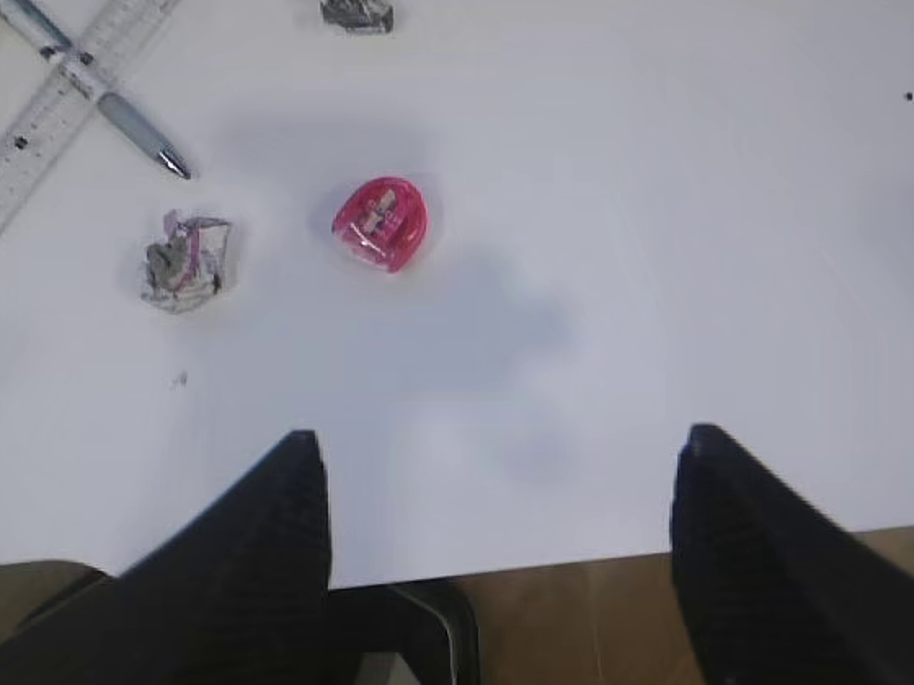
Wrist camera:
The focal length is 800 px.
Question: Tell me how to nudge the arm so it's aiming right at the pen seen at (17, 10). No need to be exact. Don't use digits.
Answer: twenty-two centimetres to the left and three centimetres up

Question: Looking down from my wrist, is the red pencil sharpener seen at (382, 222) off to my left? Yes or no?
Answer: yes

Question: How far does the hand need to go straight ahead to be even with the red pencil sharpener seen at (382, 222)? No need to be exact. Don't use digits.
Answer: twenty-four centimetres

